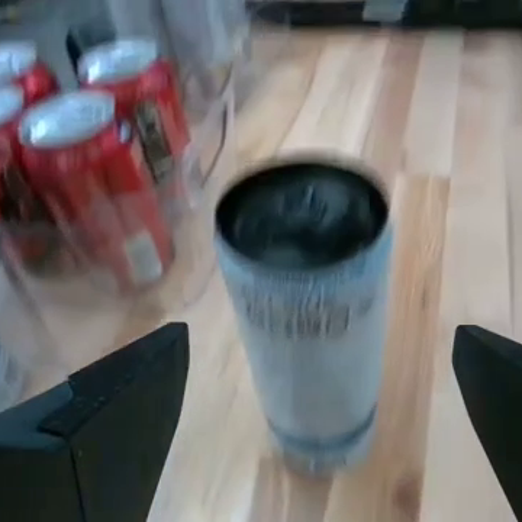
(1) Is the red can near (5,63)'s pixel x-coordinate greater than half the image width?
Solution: no
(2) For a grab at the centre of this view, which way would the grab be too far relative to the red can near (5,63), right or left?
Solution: right
